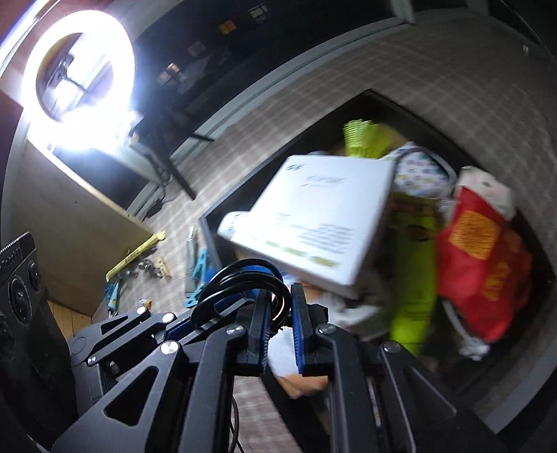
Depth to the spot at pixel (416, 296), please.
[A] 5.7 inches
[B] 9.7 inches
[A] 5.7 inches
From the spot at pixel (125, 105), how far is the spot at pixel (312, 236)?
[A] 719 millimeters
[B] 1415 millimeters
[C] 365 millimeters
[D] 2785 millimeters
[C] 365 millimeters
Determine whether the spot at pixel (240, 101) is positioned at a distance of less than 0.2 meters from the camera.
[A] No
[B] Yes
[A] No
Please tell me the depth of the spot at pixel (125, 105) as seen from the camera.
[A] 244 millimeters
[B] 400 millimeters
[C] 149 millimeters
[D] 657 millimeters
[A] 244 millimeters
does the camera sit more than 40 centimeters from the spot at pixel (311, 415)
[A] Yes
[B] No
[B] No
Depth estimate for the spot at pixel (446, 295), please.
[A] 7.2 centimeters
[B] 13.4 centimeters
[B] 13.4 centimeters
